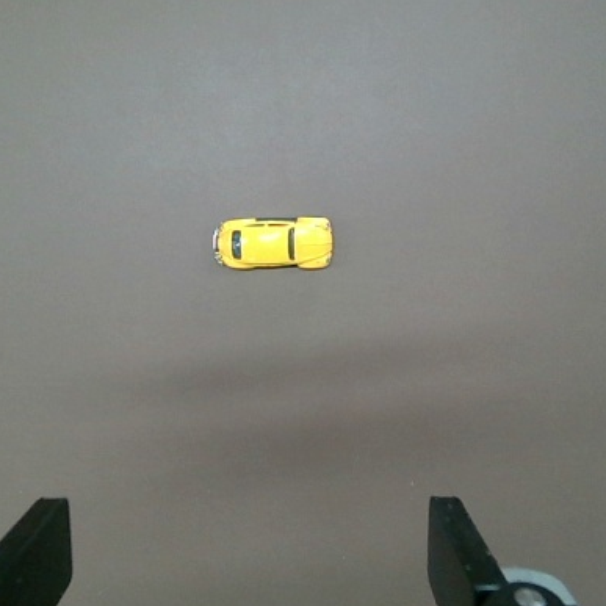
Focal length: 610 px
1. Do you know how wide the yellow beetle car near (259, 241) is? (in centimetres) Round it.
Approximately 4cm
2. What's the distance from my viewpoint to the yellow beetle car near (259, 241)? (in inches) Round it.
Approximately 21in
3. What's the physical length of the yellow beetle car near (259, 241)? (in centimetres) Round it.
Approximately 11cm
